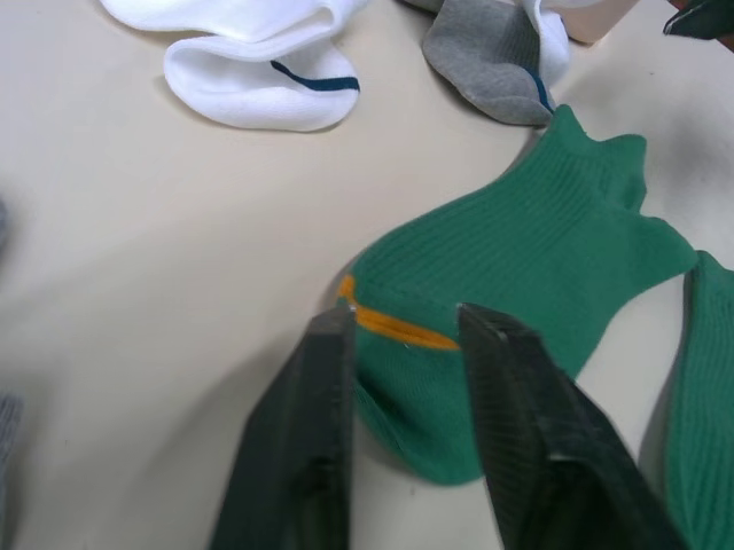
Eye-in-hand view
**Which one is more in the foreground, the grey sock @ [479, 45] or the white sock @ [227, 79]?**
white sock

**How long is the white sock @ [227, 79] please (mm)? Leave out the unit.**
73

**Is the breadth of the white sock @ [227, 79] smaller than 40 millimetres?**
yep

